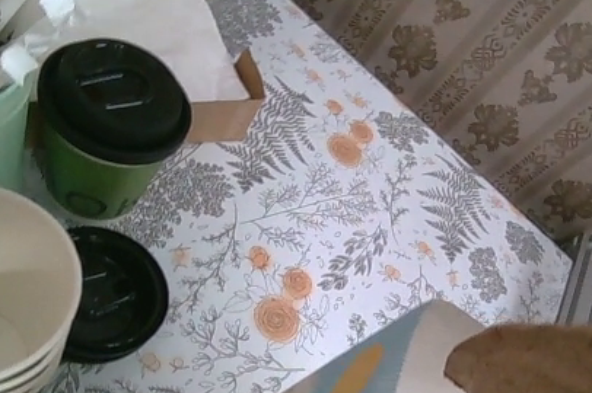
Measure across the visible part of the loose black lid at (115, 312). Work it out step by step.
Physical span ≈ 8.8 cm
Edges: (114, 360), (119, 232)
Span in the image = √((119 - 114)² + (360 - 232)²) = 128 px
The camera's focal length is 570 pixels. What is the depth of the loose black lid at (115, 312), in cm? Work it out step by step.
Depth = focal length × physical span / span in the image = 570 × 8.8 / 128 = 39.2 cm
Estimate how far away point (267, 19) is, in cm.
62.5
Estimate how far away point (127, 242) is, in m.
0.391
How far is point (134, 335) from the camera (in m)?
0.369
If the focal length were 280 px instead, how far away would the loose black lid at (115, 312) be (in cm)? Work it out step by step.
Depth = focal length × physical span / span in the image = 280 × 8.8 / 128 = 19.2 cm
